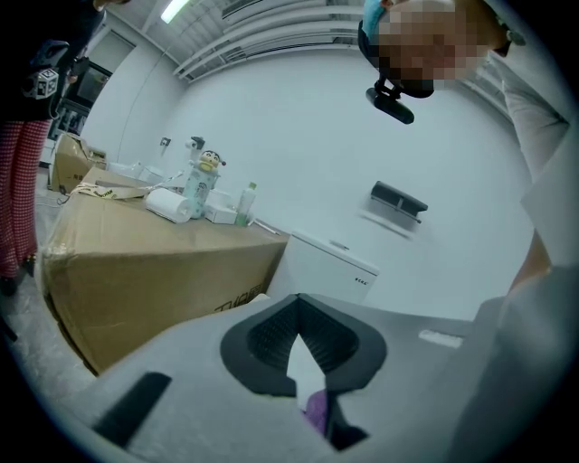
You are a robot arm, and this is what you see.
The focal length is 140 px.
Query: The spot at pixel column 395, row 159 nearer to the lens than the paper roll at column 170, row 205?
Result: no
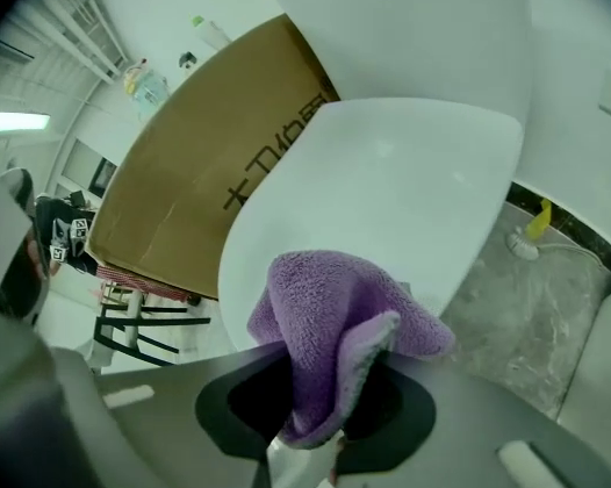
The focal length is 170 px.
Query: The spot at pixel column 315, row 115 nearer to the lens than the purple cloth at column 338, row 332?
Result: no
